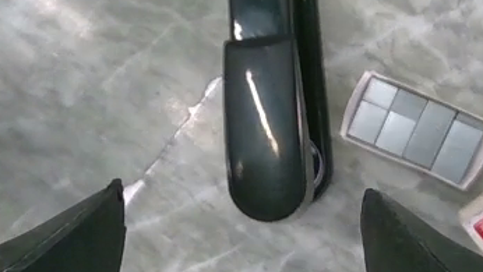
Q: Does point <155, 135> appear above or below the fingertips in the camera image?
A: above
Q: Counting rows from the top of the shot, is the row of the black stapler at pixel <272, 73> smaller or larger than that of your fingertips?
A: smaller
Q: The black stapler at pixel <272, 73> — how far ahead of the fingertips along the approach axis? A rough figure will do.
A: approx. 0.05m
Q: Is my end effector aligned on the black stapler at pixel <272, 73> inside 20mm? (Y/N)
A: Y
